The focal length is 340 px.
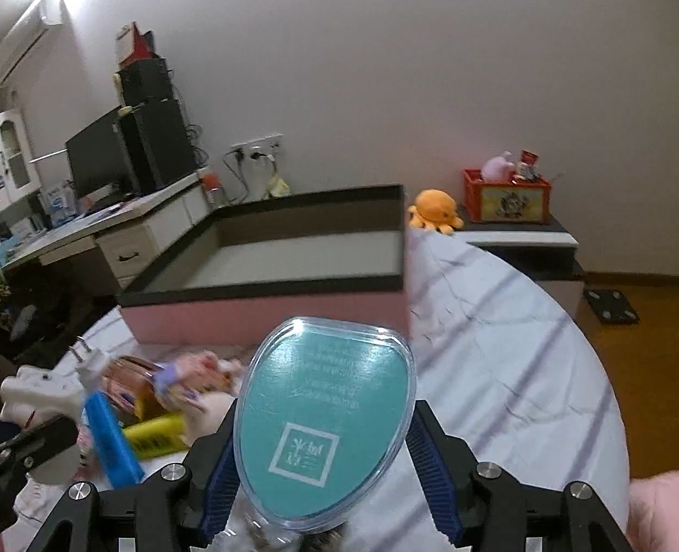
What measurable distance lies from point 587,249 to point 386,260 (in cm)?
151.2

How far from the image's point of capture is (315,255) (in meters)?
0.393

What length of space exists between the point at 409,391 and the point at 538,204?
125.7cm

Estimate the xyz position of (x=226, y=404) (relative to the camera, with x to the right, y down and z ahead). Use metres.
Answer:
(-0.062, 0.069, 0.167)

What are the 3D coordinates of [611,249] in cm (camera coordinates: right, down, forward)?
(136.0, -19.0, 127.8)

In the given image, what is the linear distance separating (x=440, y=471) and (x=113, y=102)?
1957mm

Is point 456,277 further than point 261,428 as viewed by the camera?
Yes

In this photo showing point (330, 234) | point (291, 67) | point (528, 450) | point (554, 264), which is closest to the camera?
point (528, 450)

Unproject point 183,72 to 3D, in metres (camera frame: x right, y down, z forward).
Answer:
(-0.674, -0.948, 1.194)

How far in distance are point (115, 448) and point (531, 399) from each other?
0.863ft

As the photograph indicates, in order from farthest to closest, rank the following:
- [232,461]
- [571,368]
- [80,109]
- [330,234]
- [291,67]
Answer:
[80,109] → [291,67] → [330,234] → [571,368] → [232,461]

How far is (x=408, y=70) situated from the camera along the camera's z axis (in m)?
1.107

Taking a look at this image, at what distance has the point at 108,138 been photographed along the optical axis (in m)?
1.224

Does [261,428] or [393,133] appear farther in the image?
[393,133]

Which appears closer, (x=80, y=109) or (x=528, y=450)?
(x=528, y=450)

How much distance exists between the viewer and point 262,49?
3.691 feet

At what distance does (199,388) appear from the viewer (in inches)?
7.39

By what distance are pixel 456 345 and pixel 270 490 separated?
189 millimetres

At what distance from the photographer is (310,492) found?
0.070m

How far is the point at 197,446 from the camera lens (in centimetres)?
7.8

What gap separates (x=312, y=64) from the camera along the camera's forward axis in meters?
1.146

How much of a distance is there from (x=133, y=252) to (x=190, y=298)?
1032 mm

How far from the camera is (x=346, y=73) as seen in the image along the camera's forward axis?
1.151 m
